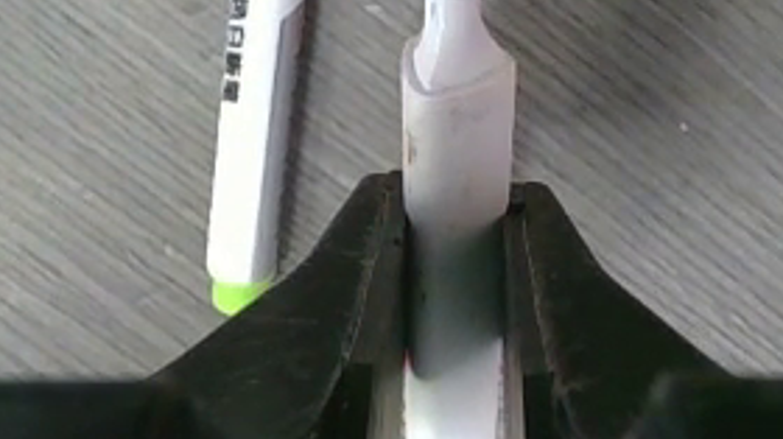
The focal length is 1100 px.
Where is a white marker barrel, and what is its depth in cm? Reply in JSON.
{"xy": [454, 102], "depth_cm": 11.6}
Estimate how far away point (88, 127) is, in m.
0.173
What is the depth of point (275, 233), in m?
0.173
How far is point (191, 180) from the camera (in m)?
0.176
